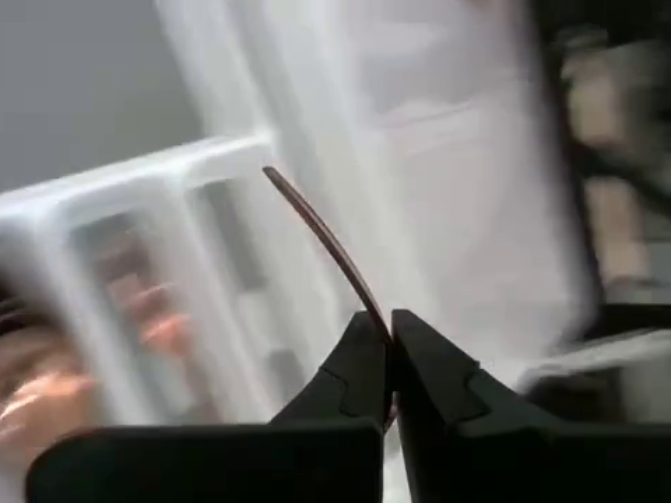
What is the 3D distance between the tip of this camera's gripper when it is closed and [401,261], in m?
0.26

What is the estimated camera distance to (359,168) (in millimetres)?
345

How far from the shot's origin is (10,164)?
207 mm

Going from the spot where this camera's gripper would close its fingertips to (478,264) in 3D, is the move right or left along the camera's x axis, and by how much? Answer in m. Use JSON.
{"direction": "right", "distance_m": 0.127}

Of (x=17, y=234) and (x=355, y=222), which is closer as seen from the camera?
(x=17, y=234)

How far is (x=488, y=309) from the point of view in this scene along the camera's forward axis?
1.447ft

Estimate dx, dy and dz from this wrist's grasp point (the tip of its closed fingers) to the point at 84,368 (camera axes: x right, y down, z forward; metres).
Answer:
(-0.119, 0.030, 0.084)

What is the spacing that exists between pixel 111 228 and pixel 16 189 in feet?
0.14

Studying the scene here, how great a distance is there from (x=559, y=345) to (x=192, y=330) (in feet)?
1.47

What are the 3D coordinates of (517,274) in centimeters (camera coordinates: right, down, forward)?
(19.4, 2.5, 47.7)

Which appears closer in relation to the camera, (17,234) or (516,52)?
(17,234)

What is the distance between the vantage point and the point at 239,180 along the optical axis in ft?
0.90

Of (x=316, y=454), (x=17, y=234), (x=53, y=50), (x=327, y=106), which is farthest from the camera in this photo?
(x=327, y=106)

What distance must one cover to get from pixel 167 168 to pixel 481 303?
0.32 m

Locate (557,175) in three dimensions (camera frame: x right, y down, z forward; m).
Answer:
(0.267, -0.091, 0.539)

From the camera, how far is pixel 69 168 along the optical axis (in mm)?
221

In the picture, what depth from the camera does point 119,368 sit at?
0.662 feet

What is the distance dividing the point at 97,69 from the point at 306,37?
0.423 feet

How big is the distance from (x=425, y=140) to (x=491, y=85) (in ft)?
0.42

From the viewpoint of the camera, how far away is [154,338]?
234 mm

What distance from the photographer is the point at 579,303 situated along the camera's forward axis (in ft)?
1.84

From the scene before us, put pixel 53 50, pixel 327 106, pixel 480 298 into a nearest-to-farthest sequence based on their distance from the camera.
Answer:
1. pixel 53 50
2. pixel 327 106
3. pixel 480 298

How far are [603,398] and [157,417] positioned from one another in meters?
0.56

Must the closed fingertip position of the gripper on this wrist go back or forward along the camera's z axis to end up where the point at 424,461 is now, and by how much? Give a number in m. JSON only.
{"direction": "back", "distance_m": 0.038}

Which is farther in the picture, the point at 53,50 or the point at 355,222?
the point at 355,222

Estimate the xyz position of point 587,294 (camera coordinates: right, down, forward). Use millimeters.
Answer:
(316, 53, 559)

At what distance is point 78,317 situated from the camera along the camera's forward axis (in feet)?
0.62
